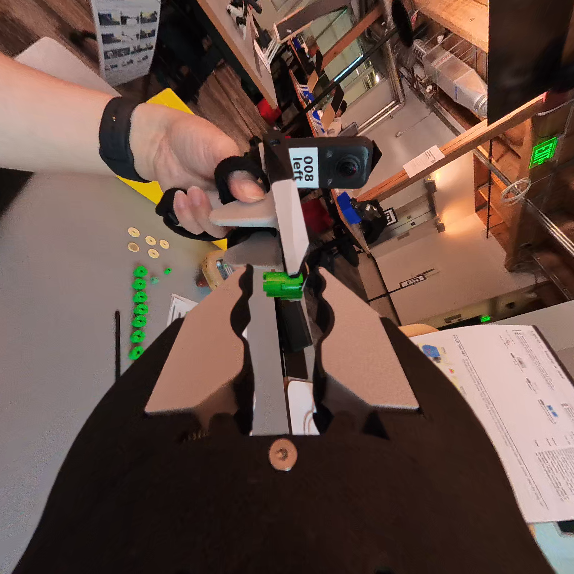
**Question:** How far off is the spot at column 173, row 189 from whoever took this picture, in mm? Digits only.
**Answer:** 202

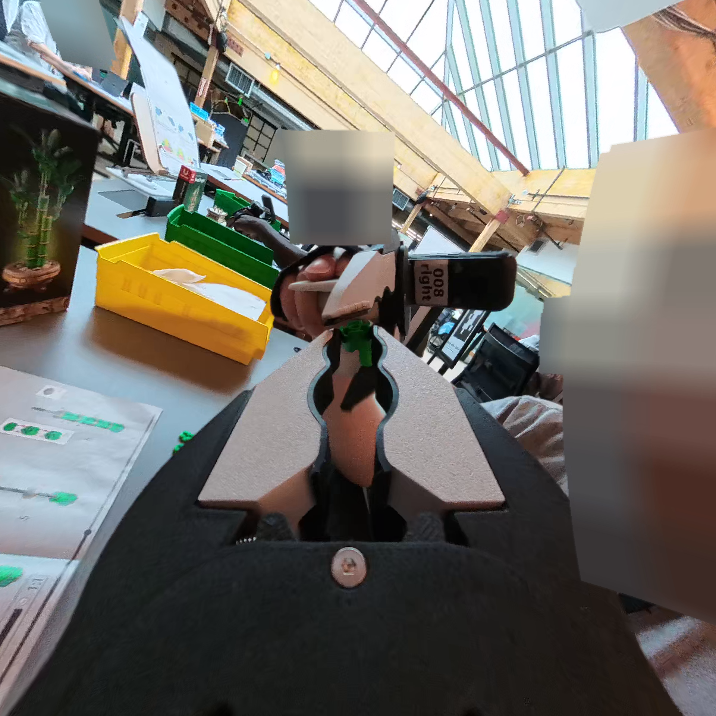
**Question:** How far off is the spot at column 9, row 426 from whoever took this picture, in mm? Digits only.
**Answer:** 297

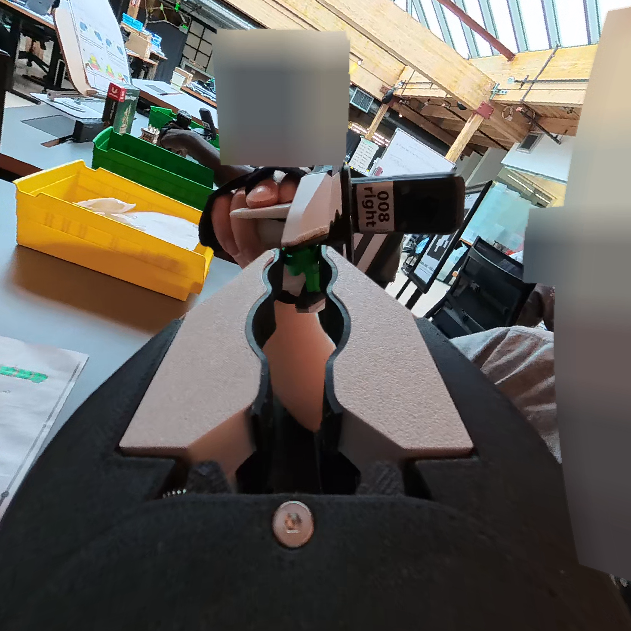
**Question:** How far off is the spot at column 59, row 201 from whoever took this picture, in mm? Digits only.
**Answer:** 474

